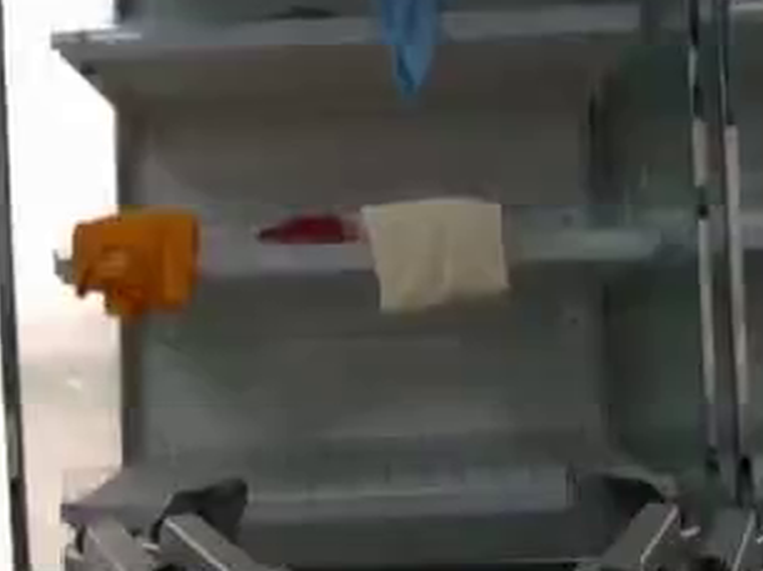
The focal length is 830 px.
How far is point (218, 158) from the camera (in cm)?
159.3
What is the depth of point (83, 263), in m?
1.20
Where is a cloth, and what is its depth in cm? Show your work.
Location: (435, 238)
Edge pixels: (374, 260), (503, 245)
Size in the image = sqrt((503 - 374)**2 + (260 - 245)**2) = 130 px
True size ~ 18.7 cm
Depth = focal length * true size / size in the image = 830 * 18.7 / 130 = 119.4 cm
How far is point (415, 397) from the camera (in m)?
1.56
